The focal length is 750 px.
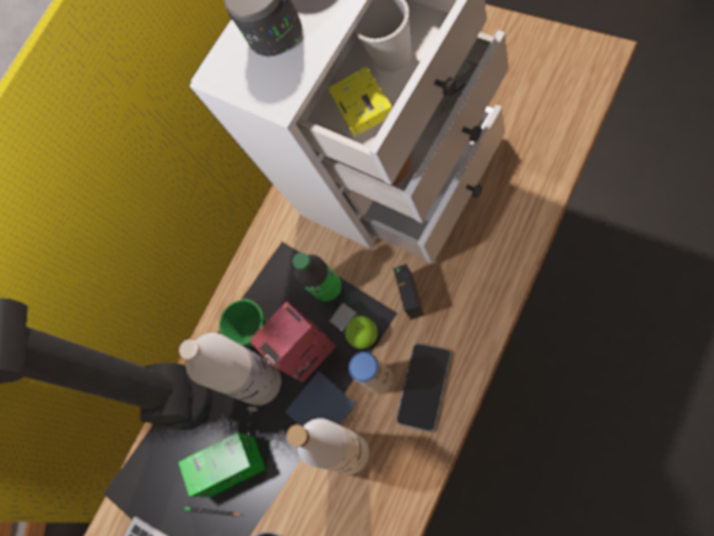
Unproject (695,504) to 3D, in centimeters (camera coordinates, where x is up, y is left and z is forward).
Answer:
(-60.3, -86.4, 194.7)

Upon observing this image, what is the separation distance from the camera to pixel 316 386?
4.773 feet

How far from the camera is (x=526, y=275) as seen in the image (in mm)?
1422

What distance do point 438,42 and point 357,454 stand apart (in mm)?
701

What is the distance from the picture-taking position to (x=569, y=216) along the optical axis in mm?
2260

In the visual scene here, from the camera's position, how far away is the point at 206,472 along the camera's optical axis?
1374 millimetres

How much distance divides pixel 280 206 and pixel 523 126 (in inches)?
20.92

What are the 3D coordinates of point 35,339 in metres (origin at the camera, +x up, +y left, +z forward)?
(-0.099, 0.447, 1.051)

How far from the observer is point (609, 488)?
2008 millimetres

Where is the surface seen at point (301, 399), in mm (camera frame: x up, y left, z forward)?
(-251, 105, 1454)

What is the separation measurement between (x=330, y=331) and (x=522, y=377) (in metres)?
0.865

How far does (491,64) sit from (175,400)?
814 millimetres

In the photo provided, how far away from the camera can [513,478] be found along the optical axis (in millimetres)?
2074

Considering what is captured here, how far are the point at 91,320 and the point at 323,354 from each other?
62.2 centimetres

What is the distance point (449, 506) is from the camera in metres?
2.094

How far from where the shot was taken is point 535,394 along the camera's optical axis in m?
2.128

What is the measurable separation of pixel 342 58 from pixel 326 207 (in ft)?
0.964

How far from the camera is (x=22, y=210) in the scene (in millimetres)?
1436
